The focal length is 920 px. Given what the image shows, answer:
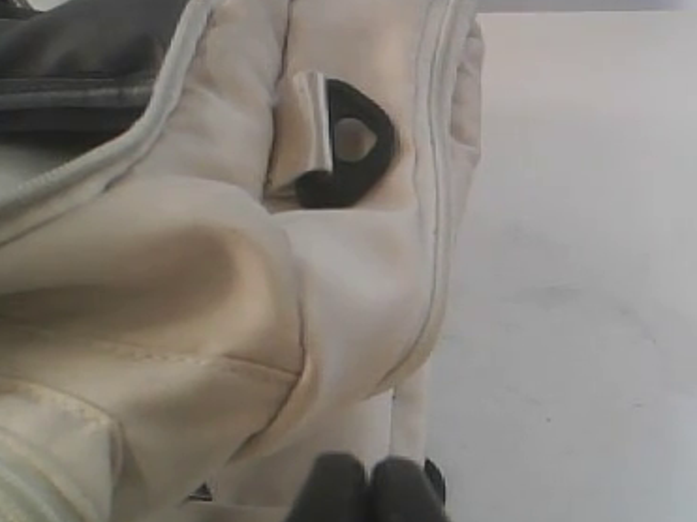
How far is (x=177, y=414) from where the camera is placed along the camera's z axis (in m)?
0.185

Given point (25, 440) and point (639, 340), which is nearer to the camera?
point (25, 440)

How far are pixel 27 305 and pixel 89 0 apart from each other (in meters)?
0.216

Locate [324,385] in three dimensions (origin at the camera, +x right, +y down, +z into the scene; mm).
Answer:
(-5, 26, 195)

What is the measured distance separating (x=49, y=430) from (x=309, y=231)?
0.070 meters

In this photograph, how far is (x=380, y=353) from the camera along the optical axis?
212 mm

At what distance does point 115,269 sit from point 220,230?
24 mm

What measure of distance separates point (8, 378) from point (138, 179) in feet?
0.170

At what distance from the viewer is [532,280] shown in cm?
42.0

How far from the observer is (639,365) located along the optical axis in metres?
0.371

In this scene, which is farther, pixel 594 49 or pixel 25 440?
pixel 594 49

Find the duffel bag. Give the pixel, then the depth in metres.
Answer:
[145, 340], 0.193 metres

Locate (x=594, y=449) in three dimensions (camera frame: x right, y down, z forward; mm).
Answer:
(90, 69, 334)

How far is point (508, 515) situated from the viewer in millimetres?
310

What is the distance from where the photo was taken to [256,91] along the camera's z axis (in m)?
0.277

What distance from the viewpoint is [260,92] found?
277 millimetres

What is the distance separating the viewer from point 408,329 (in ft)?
0.722

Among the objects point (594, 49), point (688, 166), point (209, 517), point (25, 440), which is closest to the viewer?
point (25, 440)
